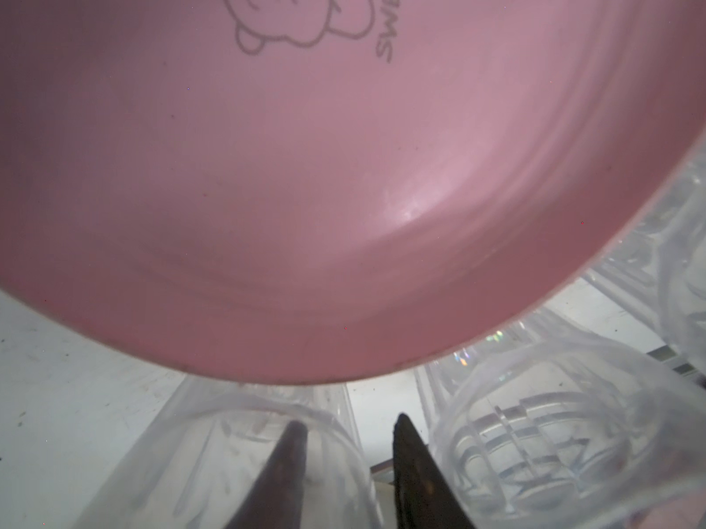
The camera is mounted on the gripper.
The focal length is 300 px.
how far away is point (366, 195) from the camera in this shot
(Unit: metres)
0.093 metres
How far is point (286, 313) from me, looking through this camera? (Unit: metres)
0.100 metres
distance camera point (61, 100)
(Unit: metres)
0.073 metres
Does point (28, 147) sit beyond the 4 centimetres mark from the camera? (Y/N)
Y
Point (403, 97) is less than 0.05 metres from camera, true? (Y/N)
N
